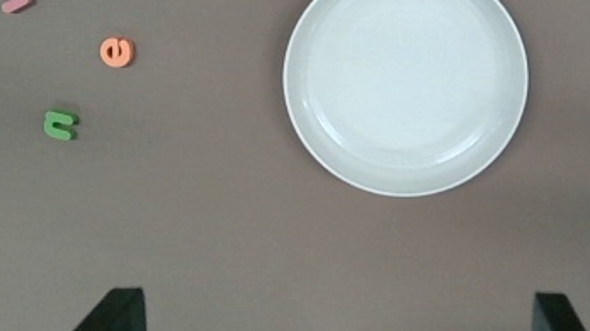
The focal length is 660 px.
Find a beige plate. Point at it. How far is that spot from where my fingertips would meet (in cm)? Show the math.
Where the fingertips would meet: at (345, 308), depth ≈ 16.4 cm
Beige plate: at (405, 78), depth ≈ 55.5 cm
Ahead = object depth − fingertip depth = 55.5 − 16.4 = 39.1 cm
Right of the fingertips ≈ 2.5 cm
Down from the fingertips ≈ -5.1 cm
Straight-line distance = √(ahead² + right² + down²) = √(39.1² + 2.5² + (-5.1)²) = 39.5 cm
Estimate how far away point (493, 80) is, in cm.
54.8
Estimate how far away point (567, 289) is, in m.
0.598
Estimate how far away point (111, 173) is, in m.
0.583
